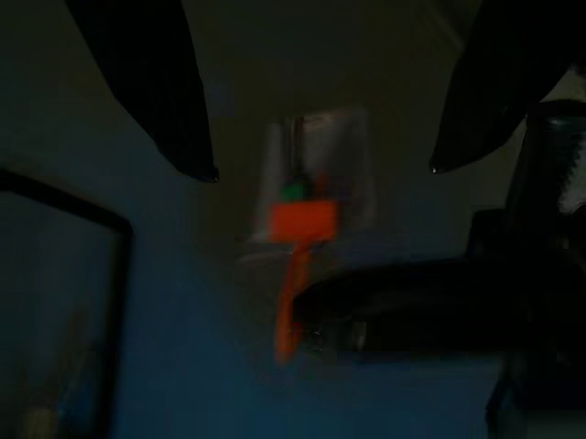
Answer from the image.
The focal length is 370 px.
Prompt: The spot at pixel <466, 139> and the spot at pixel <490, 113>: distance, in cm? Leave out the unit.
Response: 1.1

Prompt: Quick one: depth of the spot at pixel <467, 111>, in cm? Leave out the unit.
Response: 8.8

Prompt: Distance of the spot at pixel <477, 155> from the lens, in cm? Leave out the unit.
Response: 9.2

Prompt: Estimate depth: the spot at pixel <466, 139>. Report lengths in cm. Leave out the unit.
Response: 9.1

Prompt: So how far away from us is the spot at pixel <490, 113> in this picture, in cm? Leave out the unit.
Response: 8.1

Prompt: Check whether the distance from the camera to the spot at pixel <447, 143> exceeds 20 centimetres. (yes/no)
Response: no

